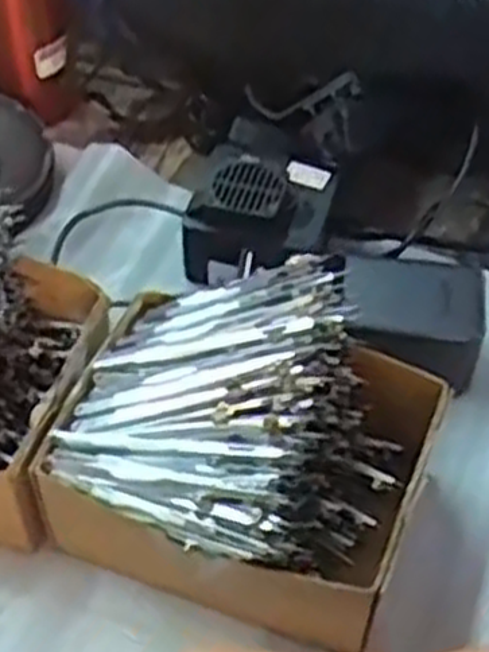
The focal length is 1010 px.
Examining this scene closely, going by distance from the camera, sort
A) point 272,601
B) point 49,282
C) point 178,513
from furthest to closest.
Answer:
point 49,282 > point 272,601 > point 178,513

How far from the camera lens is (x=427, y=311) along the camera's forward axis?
52.7 cm

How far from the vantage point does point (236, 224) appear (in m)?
0.559

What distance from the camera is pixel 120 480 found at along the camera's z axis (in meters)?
0.421

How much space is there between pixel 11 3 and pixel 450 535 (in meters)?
0.400

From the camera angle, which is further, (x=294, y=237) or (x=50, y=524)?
(x=294, y=237)

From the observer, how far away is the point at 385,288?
21.03 inches

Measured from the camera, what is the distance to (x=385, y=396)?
0.487 metres

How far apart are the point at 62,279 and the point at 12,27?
0.208 meters

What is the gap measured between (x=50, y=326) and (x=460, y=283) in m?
0.216

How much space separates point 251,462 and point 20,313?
0.161 m

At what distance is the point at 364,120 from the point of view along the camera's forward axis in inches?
23.54

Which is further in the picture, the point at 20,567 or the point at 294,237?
the point at 294,237

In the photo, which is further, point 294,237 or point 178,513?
point 294,237

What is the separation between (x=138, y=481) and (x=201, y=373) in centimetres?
5.5

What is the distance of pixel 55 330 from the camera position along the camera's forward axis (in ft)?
1.728

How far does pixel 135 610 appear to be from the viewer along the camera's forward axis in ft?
1.508

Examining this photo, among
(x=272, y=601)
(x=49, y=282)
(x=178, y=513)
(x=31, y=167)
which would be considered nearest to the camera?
(x=178, y=513)

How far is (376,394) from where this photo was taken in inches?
19.19

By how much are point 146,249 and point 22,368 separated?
4.78 inches

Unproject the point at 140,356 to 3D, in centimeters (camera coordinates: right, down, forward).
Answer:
(-4.7, 1.4, 46.2)

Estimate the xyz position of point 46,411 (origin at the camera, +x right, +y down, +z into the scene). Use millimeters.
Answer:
(-88, 39, 452)

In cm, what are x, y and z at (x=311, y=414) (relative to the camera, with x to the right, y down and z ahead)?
(3.0, 3.9, 44.4)
